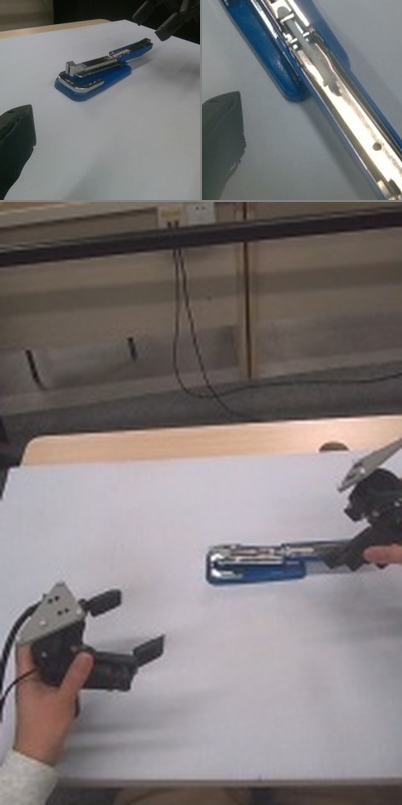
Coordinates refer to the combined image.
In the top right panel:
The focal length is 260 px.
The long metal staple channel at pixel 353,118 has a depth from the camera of 13.0 centimetres.
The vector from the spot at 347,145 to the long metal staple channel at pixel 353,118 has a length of 1.3 centimetres.
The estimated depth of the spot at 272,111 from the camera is 17.1 centimetres.
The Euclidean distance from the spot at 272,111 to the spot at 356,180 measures 6.7 centimetres.
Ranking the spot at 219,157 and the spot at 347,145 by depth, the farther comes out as the spot at 347,145.
